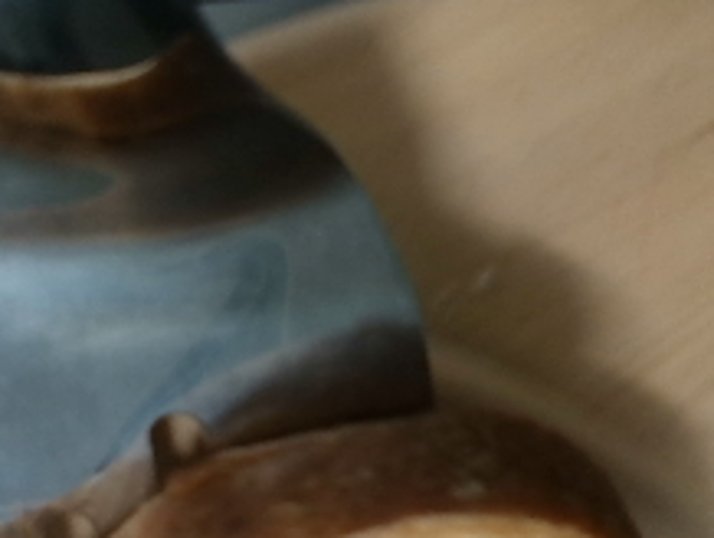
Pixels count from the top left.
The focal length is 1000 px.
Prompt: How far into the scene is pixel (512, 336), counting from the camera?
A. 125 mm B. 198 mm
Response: A

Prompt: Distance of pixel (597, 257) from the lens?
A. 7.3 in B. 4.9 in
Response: B

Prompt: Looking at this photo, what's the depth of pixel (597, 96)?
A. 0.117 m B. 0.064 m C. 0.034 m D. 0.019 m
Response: A

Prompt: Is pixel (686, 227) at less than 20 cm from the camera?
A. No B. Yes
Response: B

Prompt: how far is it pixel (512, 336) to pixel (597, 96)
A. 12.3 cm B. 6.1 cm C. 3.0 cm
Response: C

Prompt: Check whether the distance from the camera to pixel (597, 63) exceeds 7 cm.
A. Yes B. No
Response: A

